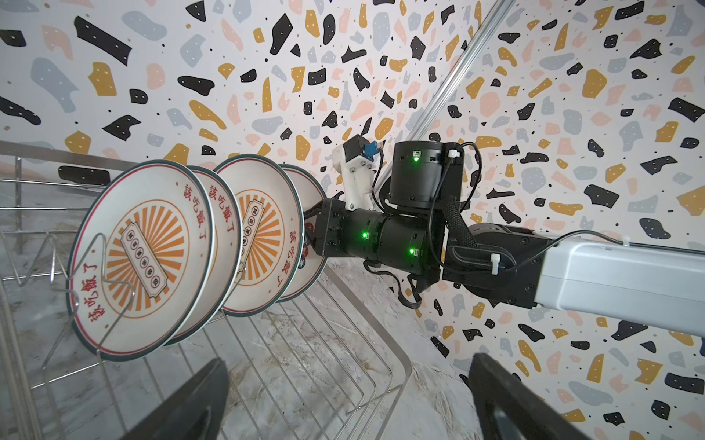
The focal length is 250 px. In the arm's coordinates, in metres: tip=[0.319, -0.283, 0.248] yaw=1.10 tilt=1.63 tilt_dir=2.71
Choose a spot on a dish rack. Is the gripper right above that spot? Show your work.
Dish rack: pixel (317, 364)
Spot straight below the gripper: below the image
Offset right in the image ≈ 0.092 m
Offset up in the image ≈ 0.213 m
Image right, in the arm's axes = (cos(yaw), sin(yaw)) = (cos(1.10), sin(1.10)) = (0.454, 0.891)
Image up, in the arm's axes = (-sin(yaw), cos(yaw)) = (-0.891, 0.454)
Move = offset right * image right + offset up * image up = 0.092 * (0.454, 0.891) + 0.213 * (-0.891, 0.454) = (-0.148, 0.179) m
Goal = tip + move = (0.319, -0.283) + (-0.148, 0.179) = (0.171, -0.104) m
Distance to move = sqrt((-0.148)^2 + 0.179^2) = 0.232 m
Lined up (within 0.02 m)? 0.232 >= 0.02, so no
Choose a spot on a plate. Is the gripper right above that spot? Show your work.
Plate: pixel (150, 213)
Spot straight below the gripper: below the image
Offset right in the image ≈ -0.173 m
Offset up in the image ≈ 0.181 m
Image right, in the arm's axes = (cos(yaw), sin(yaw)) = (cos(1.10), sin(1.10)) = (0.454, 0.891)
Image up, in the arm's axes = (-sin(yaw), cos(yaw)) = (-0.891, 0.454)
Move = offset right * image right + offset up * image up = -0.173 * (0.454, 0.891) + 0.181 * (-0.891, 0.454) = (-0.240, -0.072) m
Goal = tip + move = (0.319, -0.283) + (-0.240, -0.072) = (0.079, -0.355) m
Distance to move = sqrt((-0.240)^2 + (-0.072)^2) = 0.251 m
Lined up (within 0.02 m)? 0.251 >= 0.02, so no
